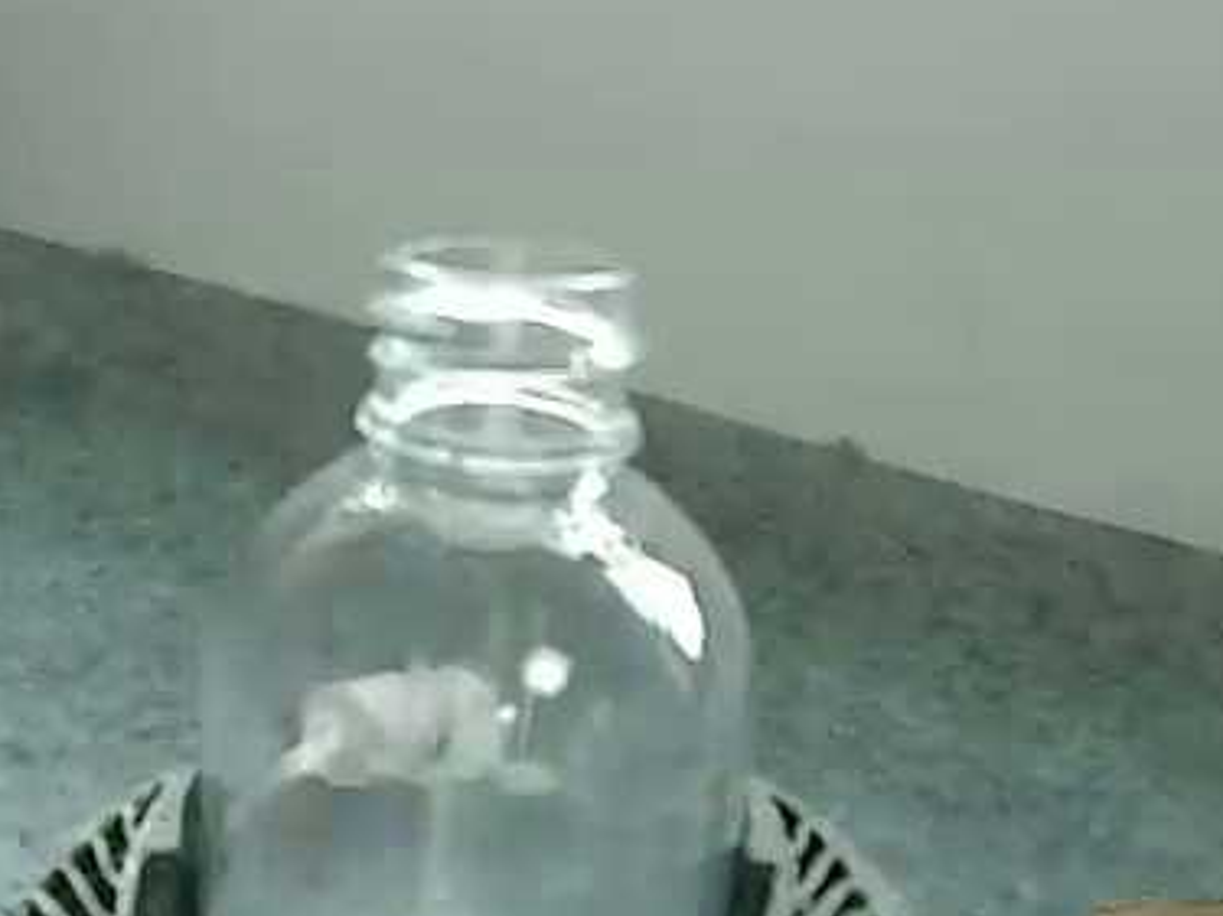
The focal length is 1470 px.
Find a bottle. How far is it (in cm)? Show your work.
Position in the image: (474, 647)
Opposite edges: (205, 777), (740, 782)
Apparent size = √((740 − 205)² + (782 − 777)²) = 535 px
Real size ≈ 4.1 cm
Distance from the camera = focal length × real size ÷ apparent size = 1470 × 4.1 ÷ 535 = 11.3 cm
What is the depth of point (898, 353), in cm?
43.2
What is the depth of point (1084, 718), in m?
0.351
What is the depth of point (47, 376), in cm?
42.5
